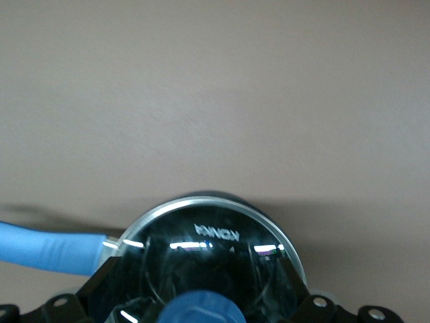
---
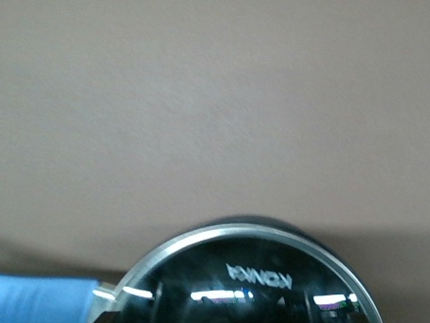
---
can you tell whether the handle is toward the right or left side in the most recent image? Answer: Left.
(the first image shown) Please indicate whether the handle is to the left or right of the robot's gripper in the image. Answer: Left.
